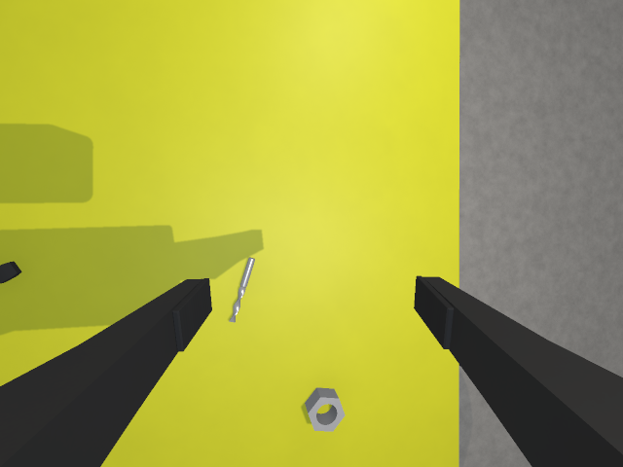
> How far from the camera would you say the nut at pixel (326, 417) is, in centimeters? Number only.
34.9
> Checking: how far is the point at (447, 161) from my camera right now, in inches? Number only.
14.9
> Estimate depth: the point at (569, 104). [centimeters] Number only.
157.8
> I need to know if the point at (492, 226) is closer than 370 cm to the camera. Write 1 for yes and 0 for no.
1
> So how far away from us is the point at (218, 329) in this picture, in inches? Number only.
12.9
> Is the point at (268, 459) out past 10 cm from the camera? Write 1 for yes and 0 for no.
1
